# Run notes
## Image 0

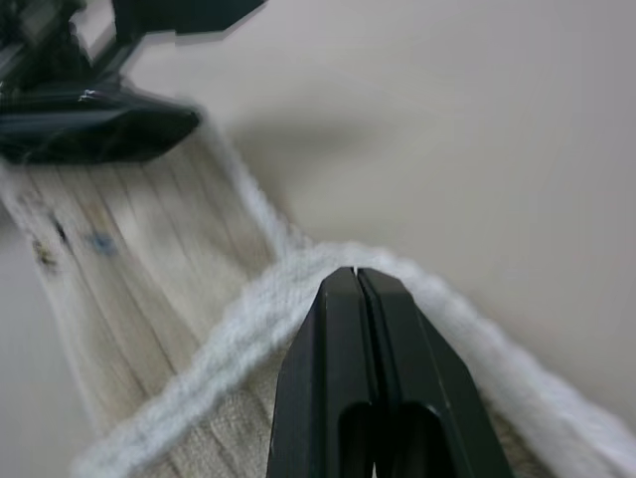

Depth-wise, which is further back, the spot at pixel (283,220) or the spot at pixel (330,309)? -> the spot at pixel (283,220)
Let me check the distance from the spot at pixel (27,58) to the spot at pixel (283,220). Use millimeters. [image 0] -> 111 millimetres
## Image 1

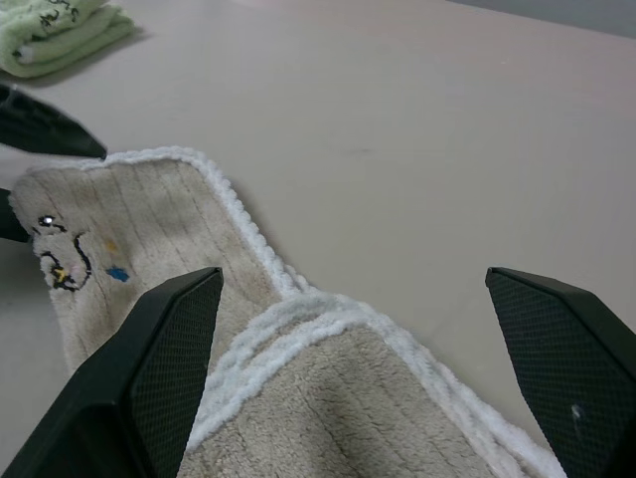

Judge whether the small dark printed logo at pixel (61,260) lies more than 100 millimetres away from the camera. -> yes
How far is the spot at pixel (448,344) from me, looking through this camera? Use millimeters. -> 161 millimetres
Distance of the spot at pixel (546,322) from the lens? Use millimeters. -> 77 millimetres
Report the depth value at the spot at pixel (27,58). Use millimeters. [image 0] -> 140 millimetres
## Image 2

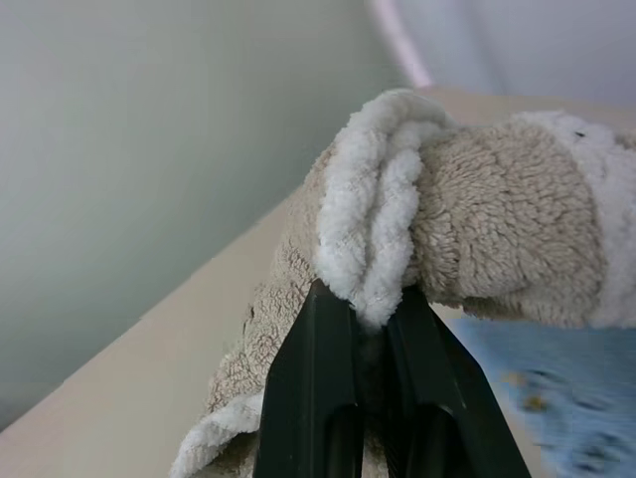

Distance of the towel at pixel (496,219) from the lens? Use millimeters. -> 72 millimetres
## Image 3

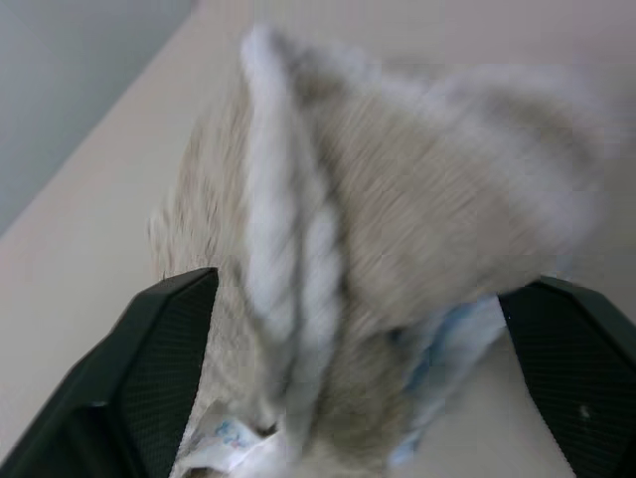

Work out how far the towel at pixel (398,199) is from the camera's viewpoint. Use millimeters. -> 80 millimetres
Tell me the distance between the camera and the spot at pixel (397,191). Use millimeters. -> 80 millimetres
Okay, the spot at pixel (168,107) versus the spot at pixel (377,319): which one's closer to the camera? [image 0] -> the spot at pixel (377,319)
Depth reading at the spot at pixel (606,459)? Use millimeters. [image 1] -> 61 millimetres
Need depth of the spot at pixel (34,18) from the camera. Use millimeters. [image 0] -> 144 millimetres
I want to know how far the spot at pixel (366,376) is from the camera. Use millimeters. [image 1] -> 144 millimetres
